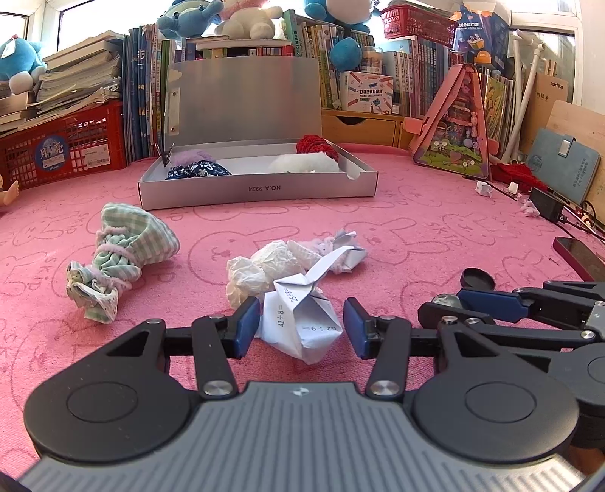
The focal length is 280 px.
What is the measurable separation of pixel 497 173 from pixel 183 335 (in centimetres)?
67.3

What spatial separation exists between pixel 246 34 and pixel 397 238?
545 millimetres

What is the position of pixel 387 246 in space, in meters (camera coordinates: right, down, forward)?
(0.079, 0.008, 0.256)

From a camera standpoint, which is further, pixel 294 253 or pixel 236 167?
pixel 236 167

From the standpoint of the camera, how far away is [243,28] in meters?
0.490

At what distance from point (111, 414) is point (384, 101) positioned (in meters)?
0.692

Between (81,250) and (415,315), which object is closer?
(415,315)

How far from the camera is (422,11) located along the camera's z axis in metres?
0.514

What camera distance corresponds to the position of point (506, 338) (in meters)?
0.088

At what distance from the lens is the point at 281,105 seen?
52.0cm

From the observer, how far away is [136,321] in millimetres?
156

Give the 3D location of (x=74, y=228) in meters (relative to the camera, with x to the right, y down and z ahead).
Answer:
(-0.269, -0.011, 0.254)

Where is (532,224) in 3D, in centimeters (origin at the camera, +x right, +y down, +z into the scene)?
(35.8, -2.1, 33.1)

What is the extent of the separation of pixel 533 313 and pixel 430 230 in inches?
6.80

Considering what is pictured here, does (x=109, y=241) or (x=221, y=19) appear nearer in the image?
(x=109, y=241)

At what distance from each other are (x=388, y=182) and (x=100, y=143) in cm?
55.0

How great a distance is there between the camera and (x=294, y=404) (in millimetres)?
55

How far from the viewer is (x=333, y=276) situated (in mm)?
212

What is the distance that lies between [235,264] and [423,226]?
0.224 meters

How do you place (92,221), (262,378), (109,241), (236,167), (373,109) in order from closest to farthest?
(262,378) < (109,241) < (92,221) < (236,167) < (373,109)

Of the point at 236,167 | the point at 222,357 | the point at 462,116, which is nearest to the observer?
the point at 222,357

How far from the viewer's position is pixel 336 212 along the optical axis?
314mm

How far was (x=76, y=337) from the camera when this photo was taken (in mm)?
133
